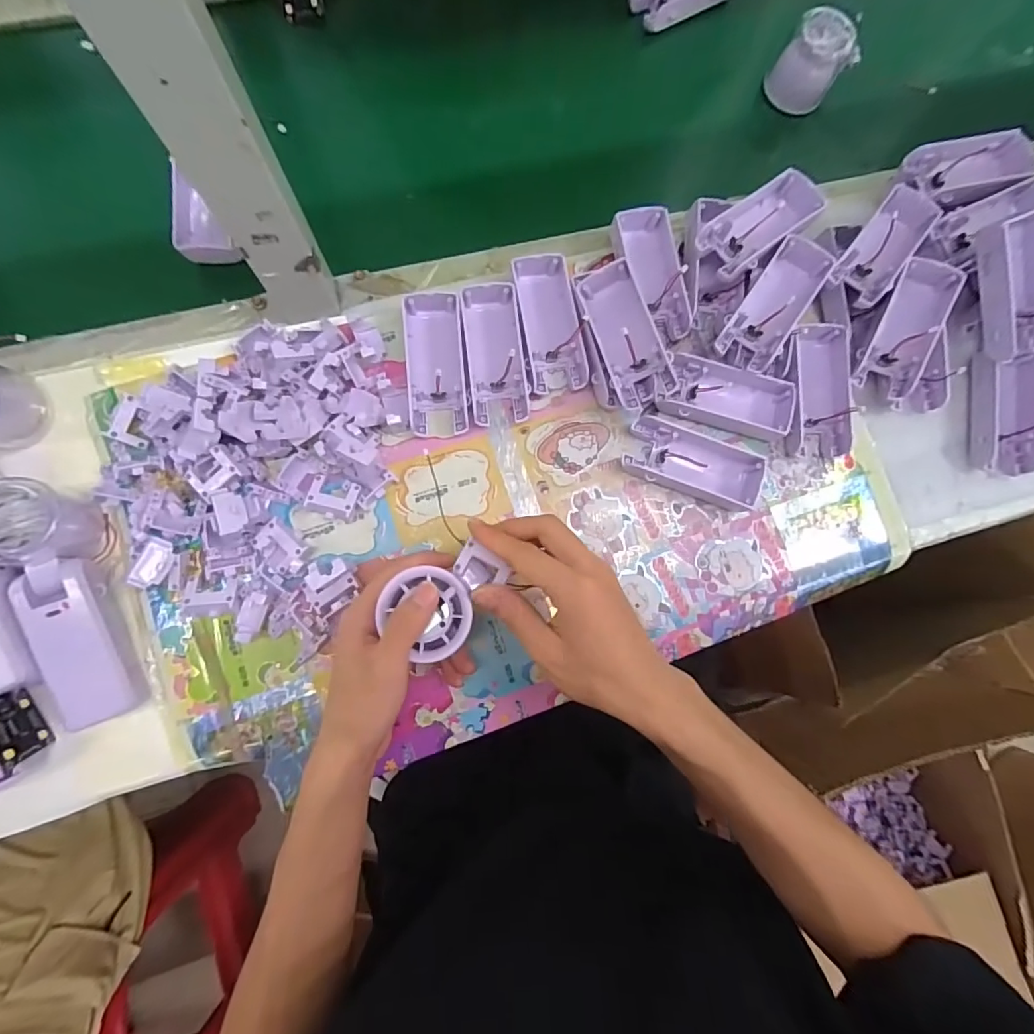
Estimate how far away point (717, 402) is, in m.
0.407
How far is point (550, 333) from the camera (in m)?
0.398
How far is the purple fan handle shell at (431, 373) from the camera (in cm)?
40.3
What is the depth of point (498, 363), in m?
0.393
